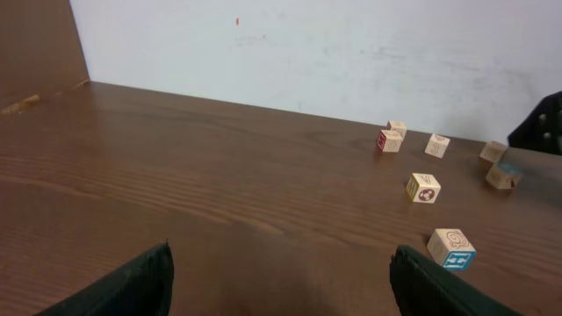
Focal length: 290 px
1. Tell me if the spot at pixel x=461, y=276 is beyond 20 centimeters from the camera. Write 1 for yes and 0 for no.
1
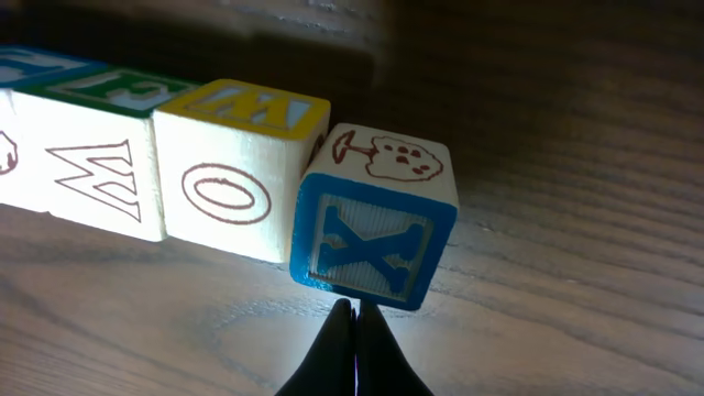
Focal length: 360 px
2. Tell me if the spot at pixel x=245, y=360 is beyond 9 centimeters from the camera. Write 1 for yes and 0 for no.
1
